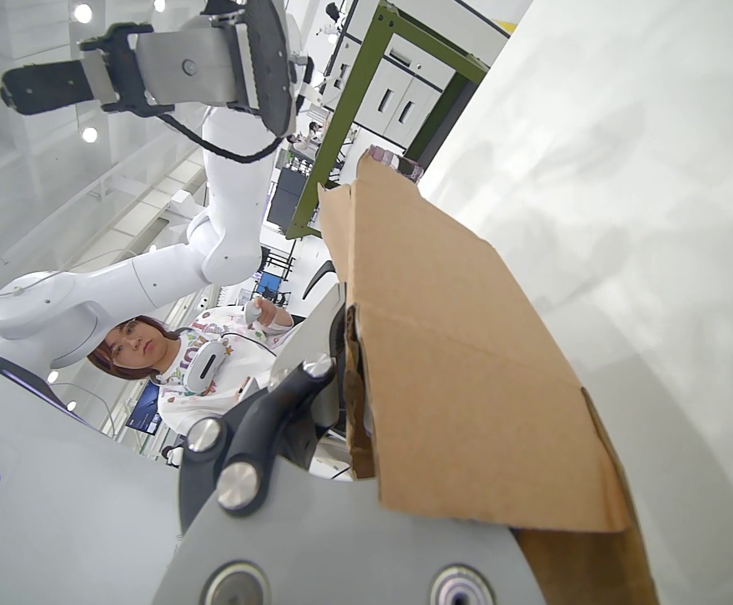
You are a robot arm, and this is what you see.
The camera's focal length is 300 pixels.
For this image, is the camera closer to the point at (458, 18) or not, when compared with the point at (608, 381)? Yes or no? no
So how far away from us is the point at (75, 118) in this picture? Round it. ~3.46 meters
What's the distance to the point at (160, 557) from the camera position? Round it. ~0.35 meters
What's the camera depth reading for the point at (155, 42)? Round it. ~0.14 meters
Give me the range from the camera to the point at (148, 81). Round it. ~0.15 meters
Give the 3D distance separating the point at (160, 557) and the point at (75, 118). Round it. ~5.57 meters
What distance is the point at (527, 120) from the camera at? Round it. ~0.27 meters
